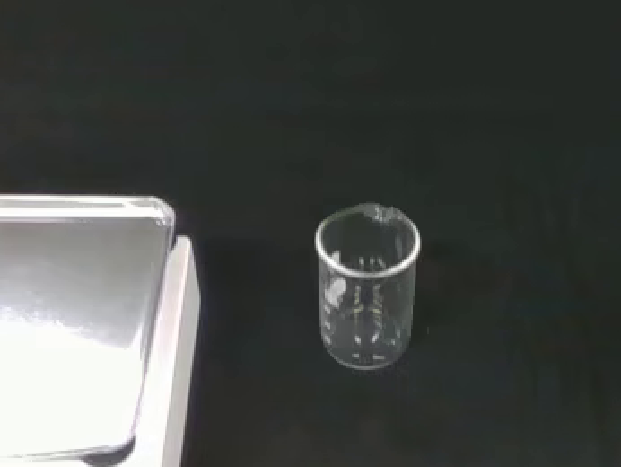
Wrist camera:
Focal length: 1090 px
deeper object, the surface at [4, 333] vs the surface at [243, 96] ... the surface at [243, 96]
Euclidean distance the surface at [507, 415] to the surface at [440, 2] ... 39.9 centimetres
distance the surface at [288, 194] to the surface at [4, 333] ... 22.5 centimetres
nearest pick (the surface at [440, 2], the surface at [507, 415]) ... the surface at [507, 415]
lens-to-surface at [288, 194] distance ... 69.5 centimetres
straight-line distance the surface at [419, 263] to the surface at [243, 96] ... 19.9 centimetres
